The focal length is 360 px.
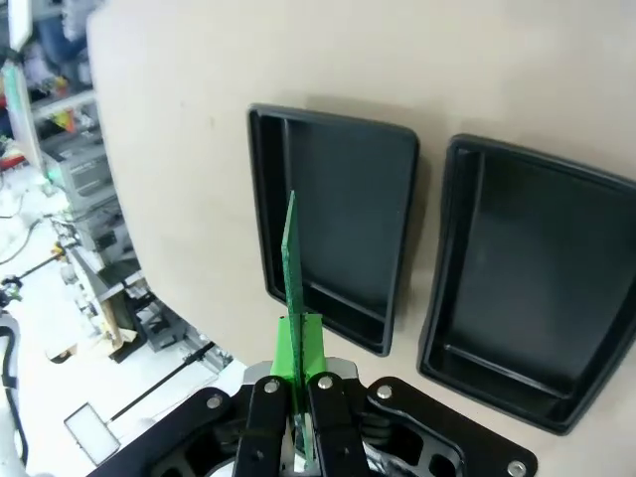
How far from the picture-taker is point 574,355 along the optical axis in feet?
0.655

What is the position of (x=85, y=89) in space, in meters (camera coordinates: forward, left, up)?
(2.041, 1.691, 1.125)

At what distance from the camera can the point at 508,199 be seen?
0.194 meters

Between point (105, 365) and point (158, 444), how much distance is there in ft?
12.506

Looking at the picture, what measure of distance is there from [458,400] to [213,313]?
0.397 m

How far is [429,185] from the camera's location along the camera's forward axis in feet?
0.740

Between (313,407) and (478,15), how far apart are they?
202 millimetres

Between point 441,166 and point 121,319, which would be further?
point 121,319

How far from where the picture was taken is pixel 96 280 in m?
2.130

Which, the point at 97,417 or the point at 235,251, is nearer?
the point at 235,251

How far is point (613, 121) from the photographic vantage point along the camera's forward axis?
0.439ft

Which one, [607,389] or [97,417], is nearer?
[607,389]

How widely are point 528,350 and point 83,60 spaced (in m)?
2.958

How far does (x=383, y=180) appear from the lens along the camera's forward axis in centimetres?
24.6

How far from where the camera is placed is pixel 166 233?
1.750 feet

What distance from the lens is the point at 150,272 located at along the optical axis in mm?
683

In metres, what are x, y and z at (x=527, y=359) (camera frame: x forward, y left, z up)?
(0.228, -0.154, -0.084)
